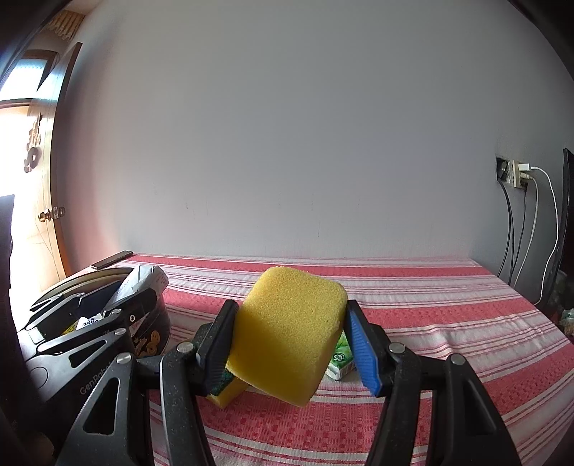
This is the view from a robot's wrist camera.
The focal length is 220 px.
distance from point (130, 158) to the red striped tablecloth seen at (430, 322)	85.4 cm
camera depth of the red striped tablecloth seen at (430, 322)	25.1 cm
depth at the big yellow sponge seen at (290, 333)	9.8 cm
further back: point (397, 198) or the small yellow-green sponge seen at (225, 390)	Point (397, 198)
direct distance the big yellow sponge seen at (290, 333)–the small yellow-green sponge seen at (225, 390)	11.0 cm
